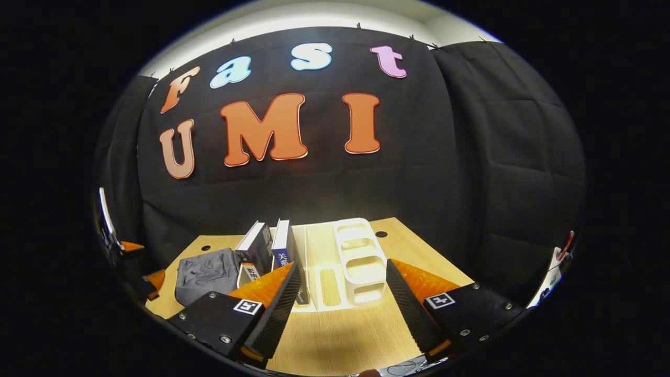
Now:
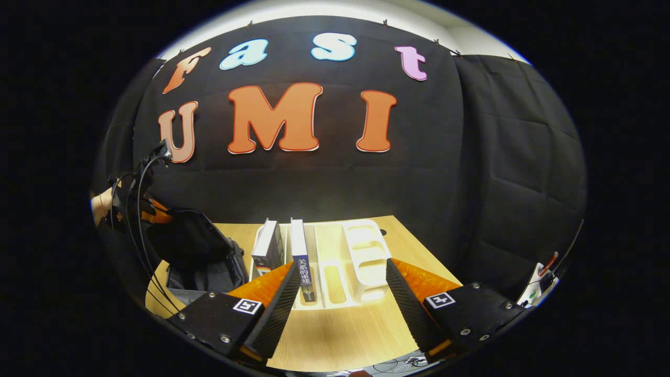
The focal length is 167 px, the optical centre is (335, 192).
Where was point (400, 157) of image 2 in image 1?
[392, 156]
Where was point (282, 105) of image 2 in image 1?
[269, 117]
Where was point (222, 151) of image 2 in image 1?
[219, 164]
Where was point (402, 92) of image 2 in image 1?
[384, 92]
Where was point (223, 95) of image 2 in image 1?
[215, 112]
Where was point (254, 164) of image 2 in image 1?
[249, 175]
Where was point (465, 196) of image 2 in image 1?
[467, 189]
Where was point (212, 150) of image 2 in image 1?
[210, 164]
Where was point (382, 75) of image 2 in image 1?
[361, 77]
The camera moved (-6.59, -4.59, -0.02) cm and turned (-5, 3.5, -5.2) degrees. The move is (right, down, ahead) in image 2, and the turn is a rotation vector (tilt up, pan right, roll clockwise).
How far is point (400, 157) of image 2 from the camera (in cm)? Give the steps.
Match in image 1: (392, 156)
Lens distortion: too large to triangulate
Depth ~ 73.0 cm
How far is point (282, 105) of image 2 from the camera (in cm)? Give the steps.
Match in image 1: (269, 117)
Lens distortion: too large to triangulate
Depth ~ 52.2 cm
